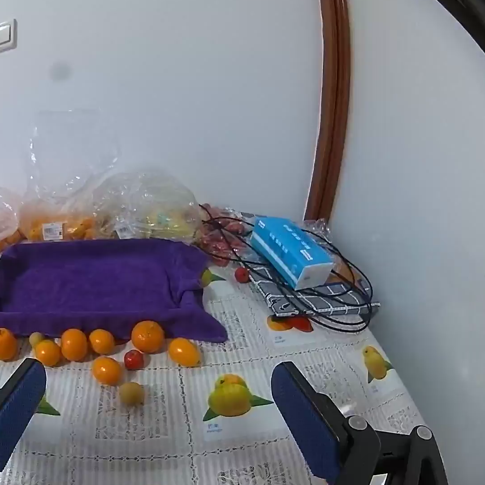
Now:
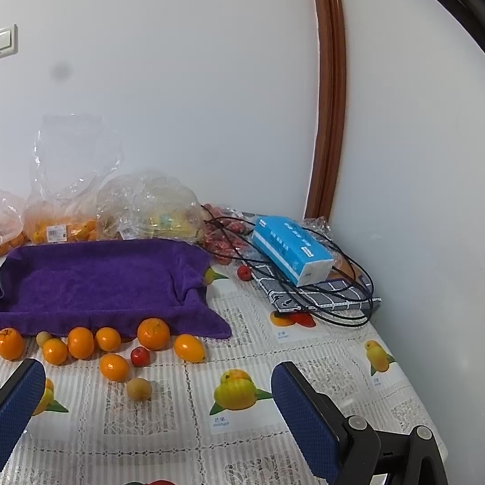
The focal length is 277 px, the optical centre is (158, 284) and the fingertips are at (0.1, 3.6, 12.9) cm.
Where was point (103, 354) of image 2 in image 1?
[96, 356]
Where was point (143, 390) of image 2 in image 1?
[136, 394]
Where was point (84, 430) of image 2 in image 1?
[75, 433]
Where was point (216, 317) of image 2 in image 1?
[212, 320]
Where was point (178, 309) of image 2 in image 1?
[173, 312]
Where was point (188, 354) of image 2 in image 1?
[182, 358]
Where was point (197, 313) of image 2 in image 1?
[192, 316]
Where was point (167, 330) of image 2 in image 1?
[162, 333]
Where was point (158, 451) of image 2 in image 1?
[150, 457]
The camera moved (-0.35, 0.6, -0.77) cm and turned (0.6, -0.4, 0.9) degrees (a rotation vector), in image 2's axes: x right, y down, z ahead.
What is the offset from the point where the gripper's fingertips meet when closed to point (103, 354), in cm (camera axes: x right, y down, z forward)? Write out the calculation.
Match in image 1: (96, 356)
Lens distortion: small
With the camera's turn undone = (96, 356) rotated by (-0.6, 0.4, -0.9) degrees = (99, 360)
Parallax in y = 360 − 354 = 6 px, too small to triangulate
Estimated depth ≈ 35.6 cm
Right of the camera ≈ -7.4 cm
Down from the camera ≈ 9.3 cm
From the fingertips = (right, down, depth) − fingertips = (-7.4, 9.3, 35.6) − (0.1, 3.6, 12.9) = (-7.5, 5.7, 22.7) cm
Is that point where the fingertips would close? no
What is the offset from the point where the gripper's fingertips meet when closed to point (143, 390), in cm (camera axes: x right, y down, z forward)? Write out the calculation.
Match in image 1: (136, 394)
Lens distortion: small
With the camera's turn undone = (136, 394) rotated by (-0.6, 0.4, -0.9) degrees = (140, 398)
Parallax in y = 398 − 390 = 8 px, too small to triangulate
Estimated depth ≈ 29.3 cm
Right of the camera ≈ -1.7 cm
Down from the camera ≈ 11.8 cm
From the fingertips = (right, down, depth) − fingertips = (-1.7, 11.8, 29.3) − (0.1, 3.6, 12.9) = (-1.8, 8.2, 16.4) cm
Is that point where the fingertips would close? no
